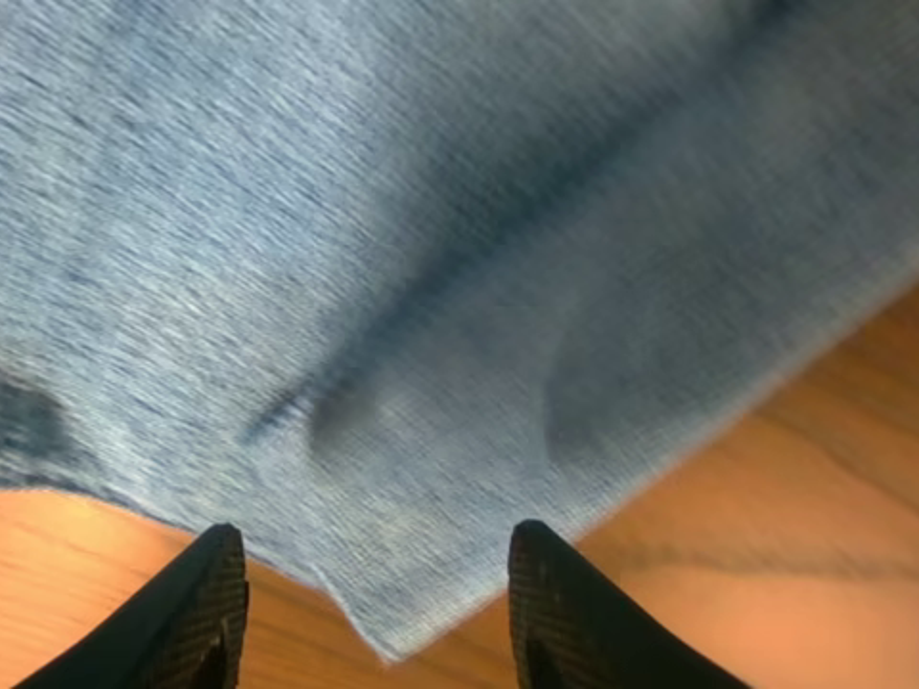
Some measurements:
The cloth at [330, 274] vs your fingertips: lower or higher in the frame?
higher
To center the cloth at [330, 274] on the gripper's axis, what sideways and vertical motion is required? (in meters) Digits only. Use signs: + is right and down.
-0.007, -0.035
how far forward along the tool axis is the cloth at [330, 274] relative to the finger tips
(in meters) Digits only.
0.037
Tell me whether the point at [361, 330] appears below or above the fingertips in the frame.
above
